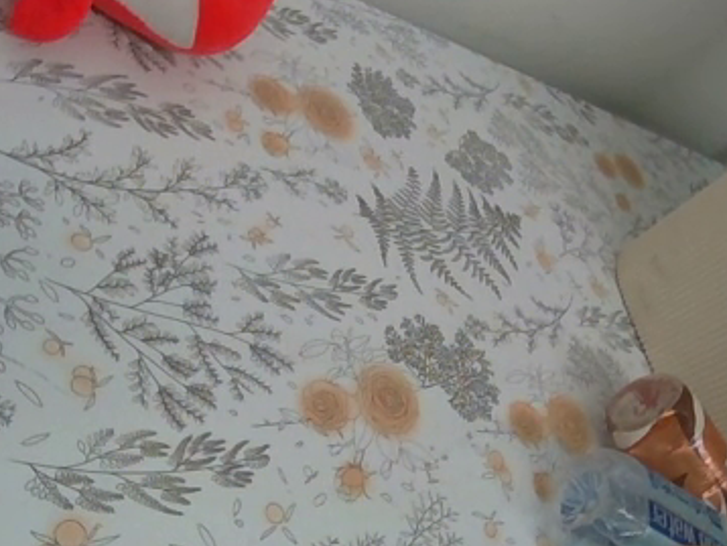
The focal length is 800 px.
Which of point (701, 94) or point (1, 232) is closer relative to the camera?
point (1, 232)

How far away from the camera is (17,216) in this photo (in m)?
0.347

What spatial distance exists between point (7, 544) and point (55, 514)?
0.066 ft

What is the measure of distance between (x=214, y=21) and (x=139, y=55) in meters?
0.057

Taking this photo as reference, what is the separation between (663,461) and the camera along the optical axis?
48.4cm

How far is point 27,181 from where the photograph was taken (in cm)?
35.8

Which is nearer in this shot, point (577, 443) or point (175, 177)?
point (175, 177)

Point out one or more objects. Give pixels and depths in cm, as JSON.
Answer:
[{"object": "orange bottle", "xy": [677, 433], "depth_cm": 47.7}]

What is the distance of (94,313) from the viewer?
347 mm

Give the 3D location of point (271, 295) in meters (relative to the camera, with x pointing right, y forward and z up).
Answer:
(-0.048, 0.412, -0.012)

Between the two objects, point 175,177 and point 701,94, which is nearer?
point 175,177

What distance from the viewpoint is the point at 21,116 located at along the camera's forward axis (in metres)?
0.373

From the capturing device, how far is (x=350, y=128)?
0.520 metres

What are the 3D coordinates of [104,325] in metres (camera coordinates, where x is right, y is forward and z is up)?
(-0.113, 0.347, -0.023)

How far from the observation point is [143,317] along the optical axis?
36.0cm

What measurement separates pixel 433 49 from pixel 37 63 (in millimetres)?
333

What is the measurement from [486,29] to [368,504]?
0.491 m

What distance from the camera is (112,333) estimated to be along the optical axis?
34.7 cm
